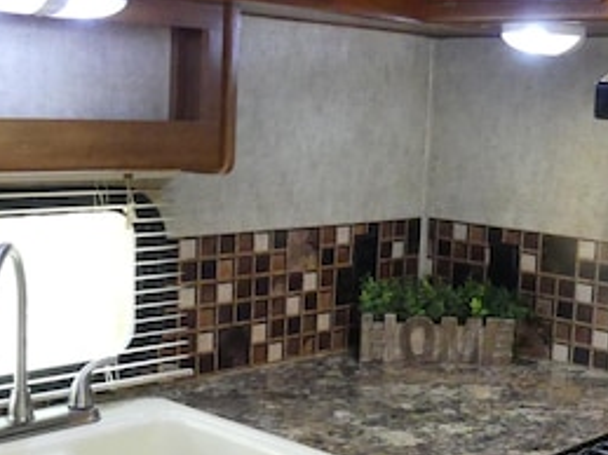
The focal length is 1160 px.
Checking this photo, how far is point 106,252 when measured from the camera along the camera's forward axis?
206 centimetres

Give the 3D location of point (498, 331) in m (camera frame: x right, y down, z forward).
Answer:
(0.41, 0.22, 2.40)

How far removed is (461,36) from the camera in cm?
258

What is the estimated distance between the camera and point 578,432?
198cm

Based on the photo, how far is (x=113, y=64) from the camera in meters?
2.03

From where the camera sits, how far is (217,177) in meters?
2.22

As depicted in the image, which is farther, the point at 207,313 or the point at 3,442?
the point at 207,313

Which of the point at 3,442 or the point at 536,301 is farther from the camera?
the point at 536,301

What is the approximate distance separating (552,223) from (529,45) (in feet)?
1.45

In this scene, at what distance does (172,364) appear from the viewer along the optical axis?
219 centimetres

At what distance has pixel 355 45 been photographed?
2475 millimetres

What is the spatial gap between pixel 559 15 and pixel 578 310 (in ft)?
2.34

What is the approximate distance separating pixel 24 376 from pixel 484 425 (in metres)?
0.78

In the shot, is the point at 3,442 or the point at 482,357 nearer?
the point at 3,442

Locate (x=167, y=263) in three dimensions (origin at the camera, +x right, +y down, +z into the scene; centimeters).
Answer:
(-25, 7, 216)

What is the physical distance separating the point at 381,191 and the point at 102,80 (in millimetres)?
784

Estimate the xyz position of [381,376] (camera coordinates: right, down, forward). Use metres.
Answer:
(0.16, 0.30, 2.31)

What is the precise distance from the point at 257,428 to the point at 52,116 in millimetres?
623

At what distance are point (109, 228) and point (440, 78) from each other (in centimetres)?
95

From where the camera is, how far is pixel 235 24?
1.95m

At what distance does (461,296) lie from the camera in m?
2.43
